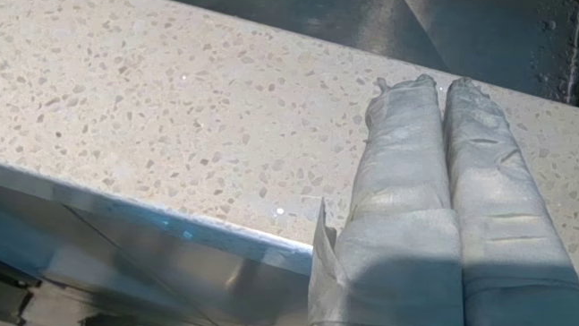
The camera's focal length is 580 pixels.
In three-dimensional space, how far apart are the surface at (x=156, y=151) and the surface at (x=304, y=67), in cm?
7.5
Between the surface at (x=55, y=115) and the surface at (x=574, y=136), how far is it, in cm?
22.8
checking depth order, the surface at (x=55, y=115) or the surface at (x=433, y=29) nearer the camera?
surface at (x=55, y=115)
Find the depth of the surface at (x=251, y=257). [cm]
26.8
